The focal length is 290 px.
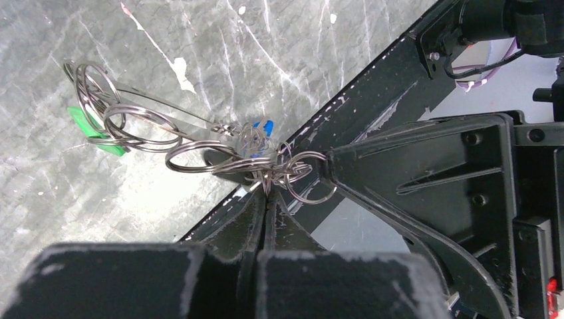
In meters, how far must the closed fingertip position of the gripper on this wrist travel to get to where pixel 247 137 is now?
0.153

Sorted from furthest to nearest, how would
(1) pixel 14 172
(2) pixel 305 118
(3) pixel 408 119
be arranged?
(3) pixel 408 119 → (2) pixel 305 118 → (1) pixel 14 172

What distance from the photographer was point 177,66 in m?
0.255

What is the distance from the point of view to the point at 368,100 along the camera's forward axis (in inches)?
14.43

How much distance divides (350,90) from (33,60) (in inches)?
11.88

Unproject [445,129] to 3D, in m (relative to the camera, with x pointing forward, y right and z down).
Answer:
(0.124, 0.072, -0.014)

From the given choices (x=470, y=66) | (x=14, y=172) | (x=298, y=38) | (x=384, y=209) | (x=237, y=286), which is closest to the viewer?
(x=237, y=286)

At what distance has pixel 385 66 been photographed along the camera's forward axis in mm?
367

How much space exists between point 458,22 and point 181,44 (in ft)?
1.228

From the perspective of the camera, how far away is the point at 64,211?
240 mm

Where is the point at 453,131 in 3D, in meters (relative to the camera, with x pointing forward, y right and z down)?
(0.124, 0.075, -0.013)

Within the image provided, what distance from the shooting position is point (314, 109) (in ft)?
1.094

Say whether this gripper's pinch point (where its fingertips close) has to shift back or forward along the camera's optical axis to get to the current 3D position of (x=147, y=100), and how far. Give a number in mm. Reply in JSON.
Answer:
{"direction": "forward", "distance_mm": 100}

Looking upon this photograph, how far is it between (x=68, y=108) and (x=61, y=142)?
2.8 cm

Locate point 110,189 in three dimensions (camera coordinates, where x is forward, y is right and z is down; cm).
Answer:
(25.4, -15.2, 2.5)

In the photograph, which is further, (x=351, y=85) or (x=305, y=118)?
(x=351, y=85)

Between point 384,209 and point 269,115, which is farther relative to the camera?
point 269,115

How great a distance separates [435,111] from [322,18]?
23.8cm

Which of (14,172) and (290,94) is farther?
(290,94)

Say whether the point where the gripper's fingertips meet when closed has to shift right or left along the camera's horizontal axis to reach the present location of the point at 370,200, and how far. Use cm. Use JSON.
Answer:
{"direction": "right", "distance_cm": 4.4}

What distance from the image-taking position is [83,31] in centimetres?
21.8

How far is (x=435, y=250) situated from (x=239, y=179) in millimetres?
209

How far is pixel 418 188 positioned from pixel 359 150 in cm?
3.5

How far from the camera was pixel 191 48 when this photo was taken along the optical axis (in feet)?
0.842

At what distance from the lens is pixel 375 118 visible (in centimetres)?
37.9

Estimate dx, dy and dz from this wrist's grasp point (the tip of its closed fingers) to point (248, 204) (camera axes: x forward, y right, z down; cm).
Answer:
(-3.0, -0.8, 0.0)

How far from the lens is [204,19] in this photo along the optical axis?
0.839 ft
